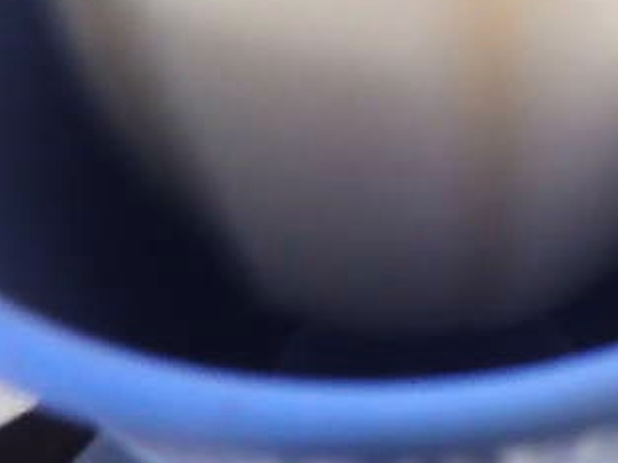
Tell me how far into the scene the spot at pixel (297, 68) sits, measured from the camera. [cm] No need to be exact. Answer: 12
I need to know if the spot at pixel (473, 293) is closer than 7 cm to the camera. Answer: No.
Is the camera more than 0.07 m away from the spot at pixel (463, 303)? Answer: Yes.
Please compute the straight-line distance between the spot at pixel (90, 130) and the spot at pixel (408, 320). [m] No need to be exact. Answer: 0.06
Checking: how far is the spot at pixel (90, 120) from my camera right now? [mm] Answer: 106
